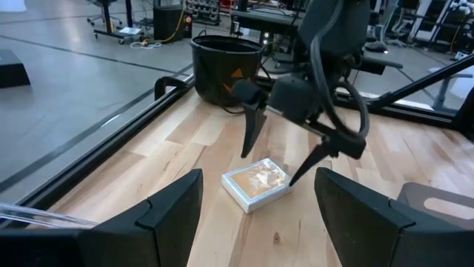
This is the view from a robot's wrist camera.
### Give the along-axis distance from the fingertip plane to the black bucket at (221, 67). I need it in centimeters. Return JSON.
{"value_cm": 43.3}

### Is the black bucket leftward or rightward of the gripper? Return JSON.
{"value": "left"}

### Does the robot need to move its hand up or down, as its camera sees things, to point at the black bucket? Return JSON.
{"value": "up"}

